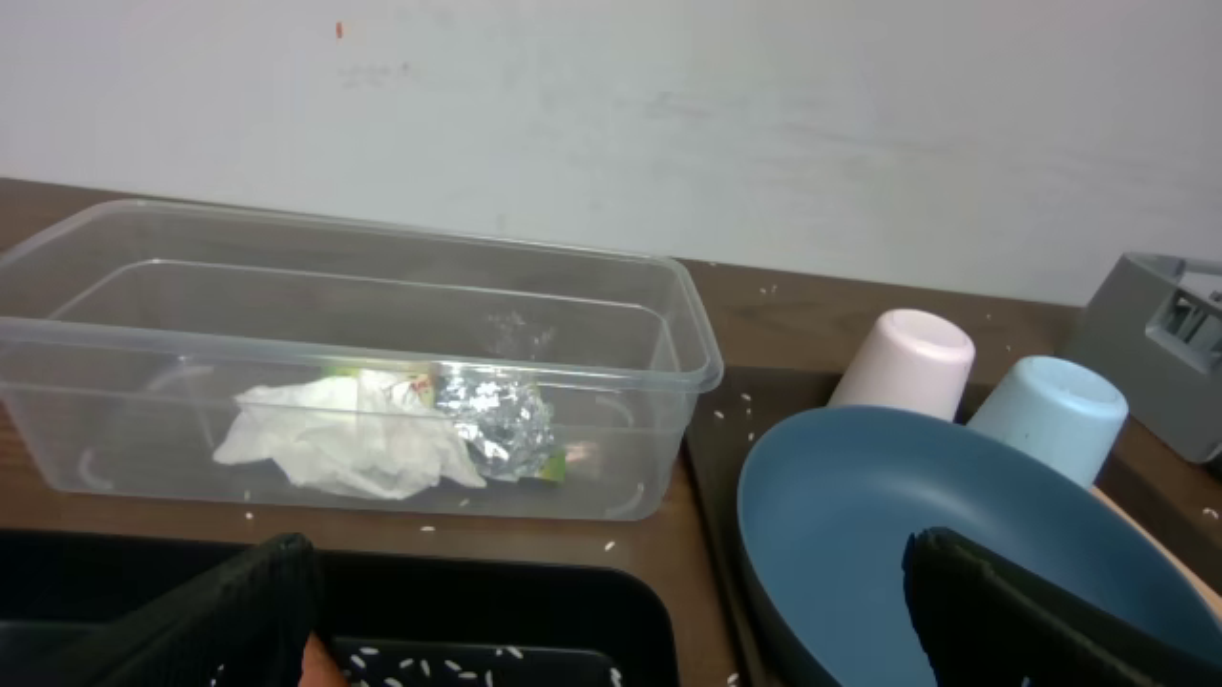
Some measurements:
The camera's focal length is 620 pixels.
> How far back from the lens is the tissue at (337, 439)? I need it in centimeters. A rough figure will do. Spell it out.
Twenty-seven centimetres.
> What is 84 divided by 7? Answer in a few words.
It is 12
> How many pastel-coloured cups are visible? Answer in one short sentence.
There are two pastel-coloured cups.
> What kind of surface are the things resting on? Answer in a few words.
A dark brown wood-look tabletop
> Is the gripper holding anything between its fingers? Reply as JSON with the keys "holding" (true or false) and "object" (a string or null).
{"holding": false, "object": null}
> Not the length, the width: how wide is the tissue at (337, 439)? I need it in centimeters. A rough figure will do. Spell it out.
Ten centimetres.
